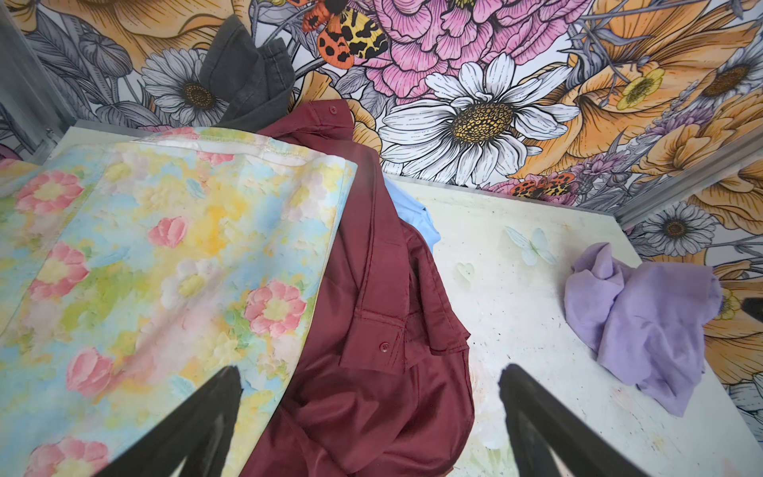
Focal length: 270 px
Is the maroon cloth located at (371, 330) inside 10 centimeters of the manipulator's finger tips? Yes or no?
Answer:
no
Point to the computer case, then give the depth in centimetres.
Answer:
I can't answer that: there isn't a computer case in the photo.
